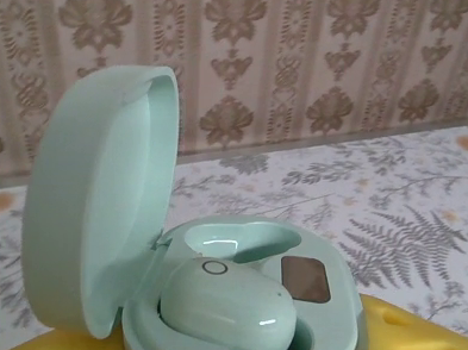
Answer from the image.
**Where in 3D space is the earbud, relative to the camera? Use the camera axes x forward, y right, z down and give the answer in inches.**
(2.6, -0.1, 0.8)

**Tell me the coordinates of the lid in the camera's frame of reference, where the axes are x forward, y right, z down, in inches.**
(2.3, -0.8, 0.3)

